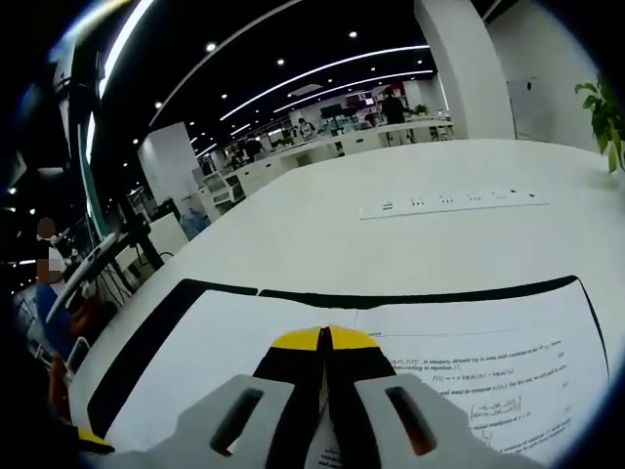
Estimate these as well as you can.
**Question:** What distance separates the surface at 183,191 from the camera in centimeters?
**Answer:** 364cm

**Question:** Camera-to-surface at 321,289 range in centimeters?
**Answer:** 17cm

**Question:** How far from the surface at 253,190 is the surface at 276,192 in centimeters?
**Answer:** 218cm

**Question:** Tell me how far into the scene the surface at 230,151 sits, measured from the camera. Measure in centimeters.
**Answer:** 492cm

